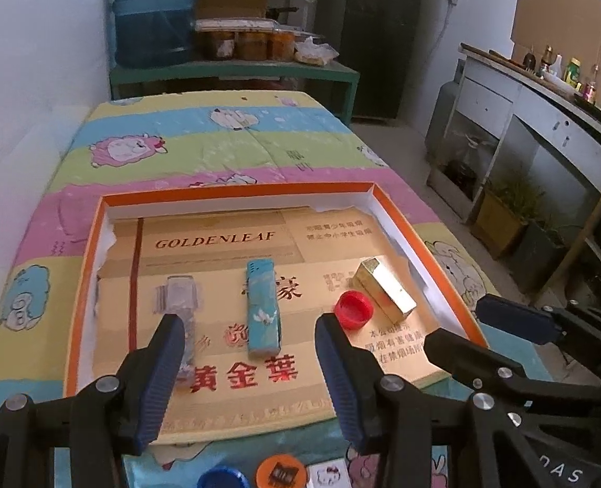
Operator: Depth estimate for the point at (453, 241), please. A rough figure will do. Say it as you would aloud.
Robot: thirty-seven centimetres
Operator: Depth estimate for the point at (447, 264), please. A rough figure will do. Say it as you would aloud.
Robot: thirty-three centimetres
Operator: Depth estimate for the point at (295, 286), please. A rough figure will do. Say it as you would aloud.
Robot: twenty-seven centimetres
Operator: Depth estimate for the point at (378, 377), please. A rough figure will do. Say it as you would aloud.
Robot: nine centimetres
Operator: Depth estimate for the point at (439, 58), please. A rough figure will do. Say it as you would aloud.
Robot: one hundred eighty-three centimetres
Operator: Depth estimate for the point at (466, 108), please. A rough figure will do. Say it as you would aloud.
Robot: one hundred twenty-four centimetres
Operator: From this vantage point, how far off is the point at (248, 295)? A rough figure will do. Say it as you would aloud.
Robot: twenty-four centimetres
Operator: Tell me the distance between the point at (378, 377) and the point at (447, 264). A rough figure will do. Say it as you would aloud.
Robot: twenty-nine centimetres
